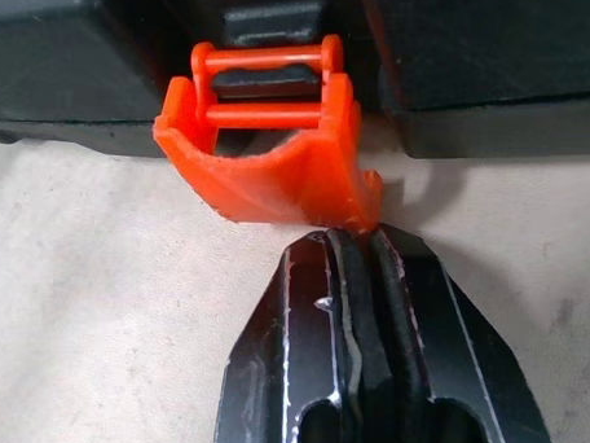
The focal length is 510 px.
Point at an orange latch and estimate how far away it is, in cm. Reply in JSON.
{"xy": [308, 181], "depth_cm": 7.4}
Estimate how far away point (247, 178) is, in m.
0.072
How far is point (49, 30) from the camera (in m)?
0.072
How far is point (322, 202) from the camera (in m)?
0.079
